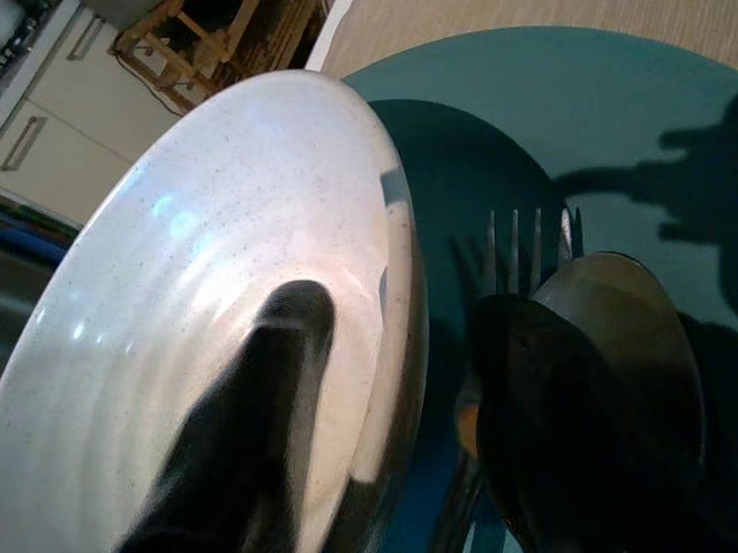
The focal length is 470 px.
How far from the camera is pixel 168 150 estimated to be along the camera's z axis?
0.161 meters

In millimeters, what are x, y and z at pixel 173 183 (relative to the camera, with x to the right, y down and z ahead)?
(-69, -31, 167)

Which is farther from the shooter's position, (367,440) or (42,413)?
(42,413)

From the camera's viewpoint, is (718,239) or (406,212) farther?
(718,239)

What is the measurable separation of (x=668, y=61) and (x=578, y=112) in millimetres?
24

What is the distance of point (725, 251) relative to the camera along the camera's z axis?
9.7cm

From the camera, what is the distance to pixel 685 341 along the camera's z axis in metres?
0.093

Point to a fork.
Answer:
(514,267)

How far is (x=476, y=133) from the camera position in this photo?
0.494ft

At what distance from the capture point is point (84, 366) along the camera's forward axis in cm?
17.2

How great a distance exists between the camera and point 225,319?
0.174 meters

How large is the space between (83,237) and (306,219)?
3.40 inches

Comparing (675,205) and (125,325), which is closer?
(675,205)

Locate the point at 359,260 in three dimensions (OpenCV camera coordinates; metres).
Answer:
(-0.002, -0.003, 0.133)

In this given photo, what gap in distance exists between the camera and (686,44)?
0.128 meters

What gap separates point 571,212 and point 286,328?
8.4cm

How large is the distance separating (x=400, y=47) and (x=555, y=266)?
0.483 ft

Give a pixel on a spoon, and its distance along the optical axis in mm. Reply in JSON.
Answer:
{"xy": [637, 328], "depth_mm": 95}

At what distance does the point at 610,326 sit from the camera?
0.320 feet
